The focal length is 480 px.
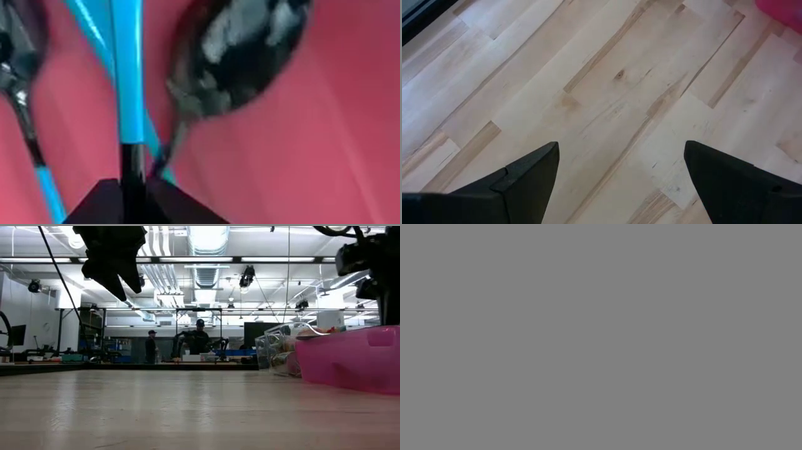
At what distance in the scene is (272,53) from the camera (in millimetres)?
173

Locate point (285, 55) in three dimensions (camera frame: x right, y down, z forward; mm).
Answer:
(28, -19, 176)

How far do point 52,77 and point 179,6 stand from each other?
56 millimetres

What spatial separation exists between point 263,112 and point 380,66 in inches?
1.70

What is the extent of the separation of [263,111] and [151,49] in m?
0.050

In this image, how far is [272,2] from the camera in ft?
0.549

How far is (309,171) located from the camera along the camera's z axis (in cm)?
20.2

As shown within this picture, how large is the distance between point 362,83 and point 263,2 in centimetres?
5.8

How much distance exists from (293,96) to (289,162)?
0.026 metres

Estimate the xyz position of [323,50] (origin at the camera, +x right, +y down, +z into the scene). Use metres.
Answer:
(0.046, -0.023, 0.198)

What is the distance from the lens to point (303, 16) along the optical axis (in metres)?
0.173

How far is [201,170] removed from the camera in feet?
0.635

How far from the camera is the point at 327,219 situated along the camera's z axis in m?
0.205

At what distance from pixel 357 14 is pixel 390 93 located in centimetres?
3.1

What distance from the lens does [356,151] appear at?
204 millimetres

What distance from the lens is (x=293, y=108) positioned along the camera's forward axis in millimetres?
198

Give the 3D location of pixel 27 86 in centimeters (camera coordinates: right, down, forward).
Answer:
(-6.4, -1.0, 17.0)

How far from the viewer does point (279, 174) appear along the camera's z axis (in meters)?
0.200
